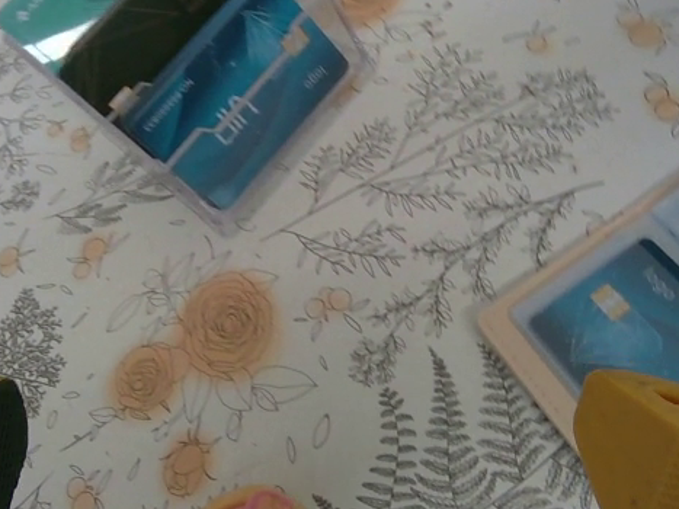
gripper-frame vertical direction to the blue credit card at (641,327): down
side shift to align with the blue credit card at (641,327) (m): right by 0.119
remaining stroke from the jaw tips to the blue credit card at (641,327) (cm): 8.7
